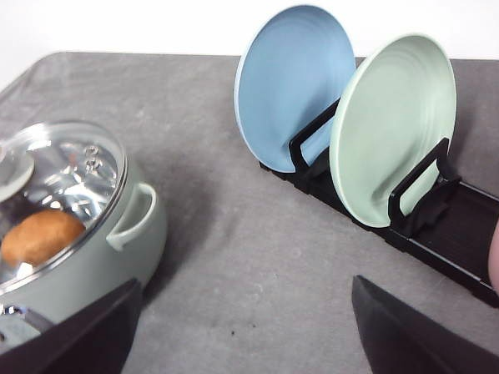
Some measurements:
**Question:** Which way, and how far, should the hand shift sideways to be centered on the rack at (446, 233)? A rough figure will do.
**Answer:** 22 cm right

**Question:** Do you know how far the fingertips are from the green plate at (395, 110)? A rough figure will do.
**Answer:** 36 cm

**Question:** Is the blue plate at (298, 66) at a distance of less than 50 cm from the tips of the gripper fingers?
**Answer:** Yes

